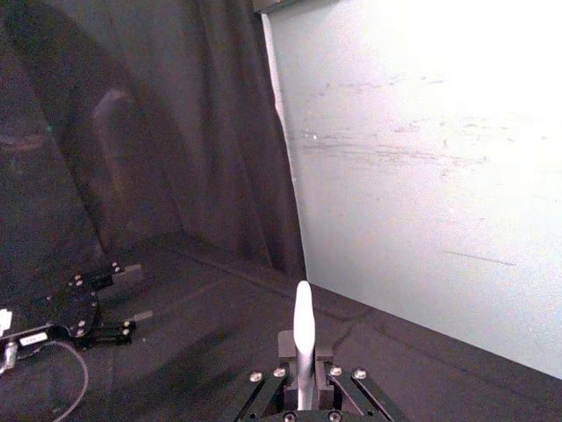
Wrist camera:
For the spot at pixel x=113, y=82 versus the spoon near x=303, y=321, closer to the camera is the spoon near x=303, y=321.
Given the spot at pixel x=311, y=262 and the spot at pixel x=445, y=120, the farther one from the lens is the spot at pixel x=311, y=262.
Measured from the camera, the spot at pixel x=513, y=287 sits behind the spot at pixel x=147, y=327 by 113 mm.
